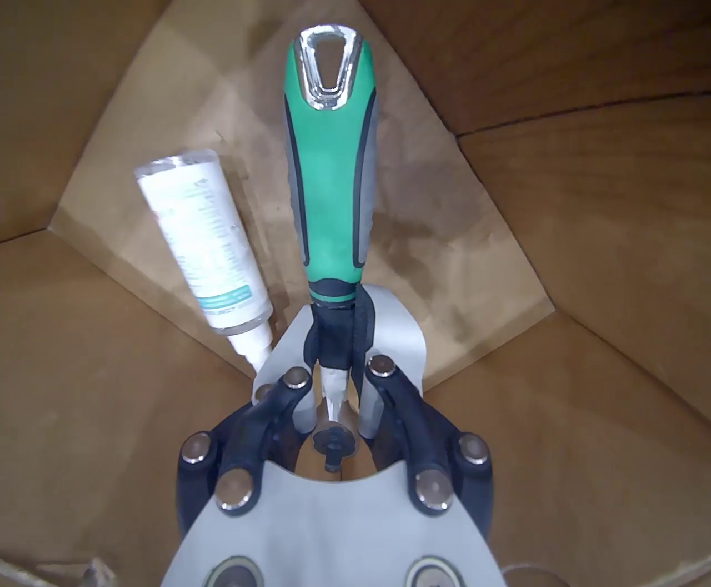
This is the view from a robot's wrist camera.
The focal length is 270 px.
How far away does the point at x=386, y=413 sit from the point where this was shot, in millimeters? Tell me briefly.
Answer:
The depth of the point at x=386, y=413 is 77 mm.
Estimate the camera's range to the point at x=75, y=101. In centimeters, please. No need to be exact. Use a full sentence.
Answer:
The camera sees the point at x=75, y=101 at a depth of 11 cm.
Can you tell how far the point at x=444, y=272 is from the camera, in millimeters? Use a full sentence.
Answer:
The camera sees the point at x=444, y=272 at a depth of 181 mm.
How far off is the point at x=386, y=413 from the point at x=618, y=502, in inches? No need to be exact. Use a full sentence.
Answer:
The actual distance between the point at x=618, y=502 and the point at x=386, y=413 is close to 6 in.
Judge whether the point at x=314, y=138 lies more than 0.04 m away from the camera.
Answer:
yes
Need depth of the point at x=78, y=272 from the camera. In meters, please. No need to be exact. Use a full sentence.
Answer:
The point at x=78, y=272 has a depth from the camera of 0.16 m.
